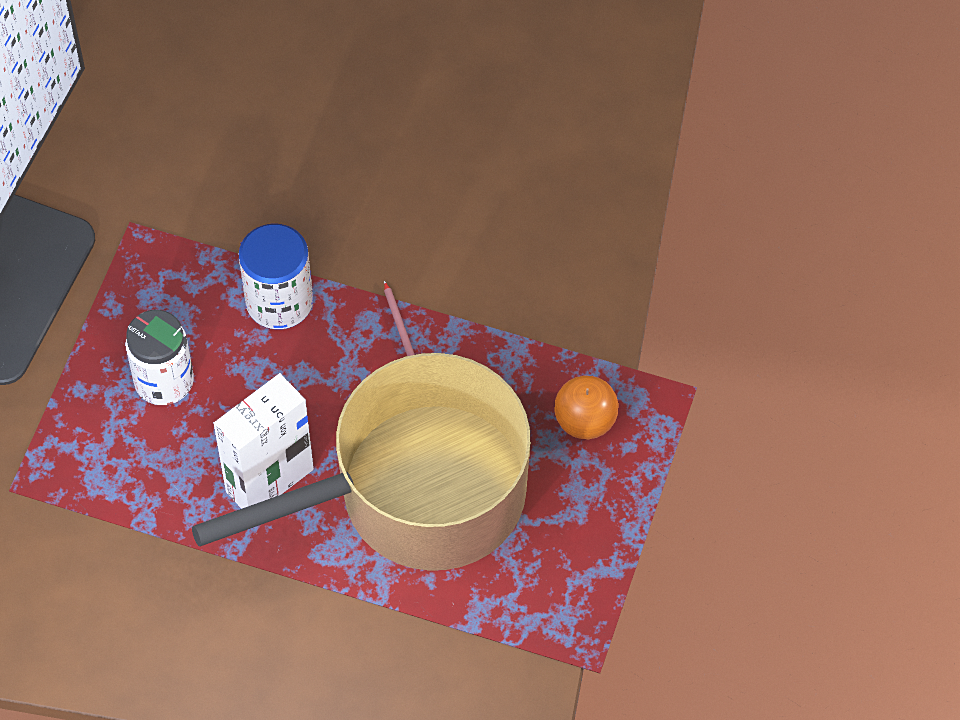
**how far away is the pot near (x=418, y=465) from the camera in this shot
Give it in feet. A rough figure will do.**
11

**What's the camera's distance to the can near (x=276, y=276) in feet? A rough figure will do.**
11

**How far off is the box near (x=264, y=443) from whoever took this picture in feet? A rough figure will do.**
10

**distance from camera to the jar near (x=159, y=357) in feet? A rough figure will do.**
11

